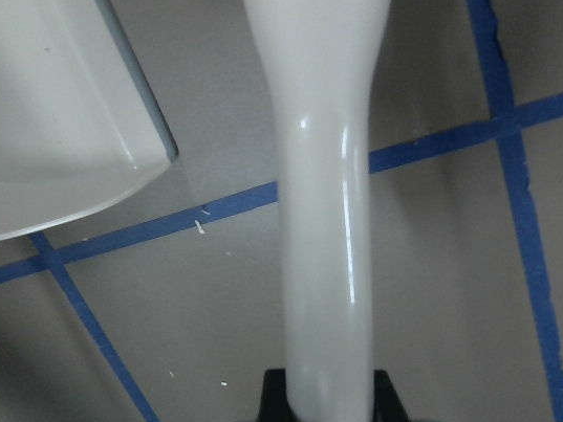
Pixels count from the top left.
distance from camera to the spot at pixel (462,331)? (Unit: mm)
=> ~243 millimeters.
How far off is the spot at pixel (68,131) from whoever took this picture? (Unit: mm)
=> ~231 millimeters.
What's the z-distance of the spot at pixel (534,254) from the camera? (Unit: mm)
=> ~220 millimeters.
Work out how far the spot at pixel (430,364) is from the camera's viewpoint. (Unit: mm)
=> ~255 millimeters.
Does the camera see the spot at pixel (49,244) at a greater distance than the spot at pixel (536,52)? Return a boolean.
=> True
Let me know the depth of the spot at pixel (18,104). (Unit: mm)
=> ~229 millimeters.
